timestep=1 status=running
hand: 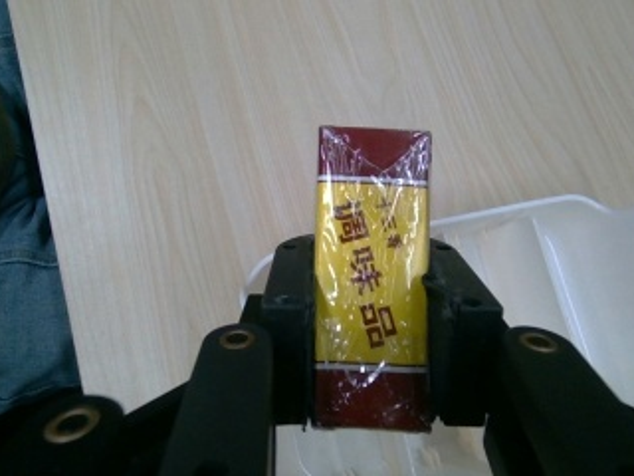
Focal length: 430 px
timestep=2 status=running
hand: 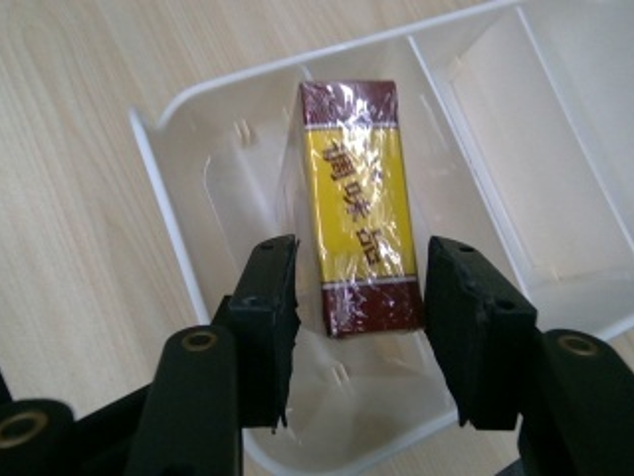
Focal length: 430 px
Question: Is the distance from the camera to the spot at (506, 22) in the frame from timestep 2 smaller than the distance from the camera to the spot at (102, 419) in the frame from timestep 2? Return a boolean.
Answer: false

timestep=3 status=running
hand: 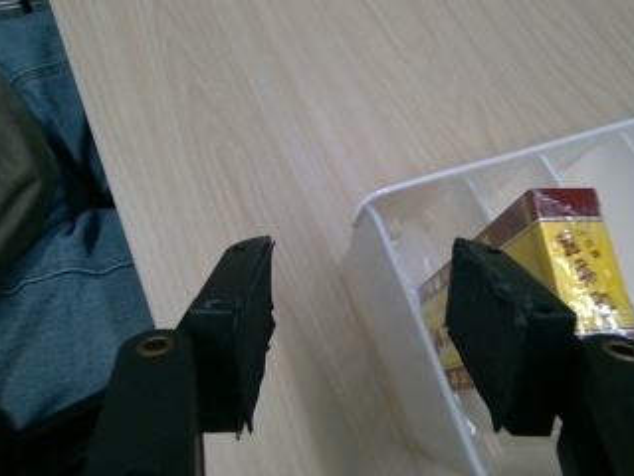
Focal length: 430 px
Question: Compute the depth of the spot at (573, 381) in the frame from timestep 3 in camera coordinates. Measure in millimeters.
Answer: 68 millimetres

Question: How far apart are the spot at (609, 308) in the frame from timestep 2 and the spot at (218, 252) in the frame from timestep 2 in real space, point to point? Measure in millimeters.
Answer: 169 millimetres

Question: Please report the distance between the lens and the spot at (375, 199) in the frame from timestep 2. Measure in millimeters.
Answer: 87 millimetres

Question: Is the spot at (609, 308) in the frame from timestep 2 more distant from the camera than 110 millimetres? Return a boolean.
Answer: true

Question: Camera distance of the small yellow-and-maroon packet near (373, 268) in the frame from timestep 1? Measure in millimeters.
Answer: 89 millimetres

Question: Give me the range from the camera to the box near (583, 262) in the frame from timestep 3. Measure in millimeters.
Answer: 130 millimetres

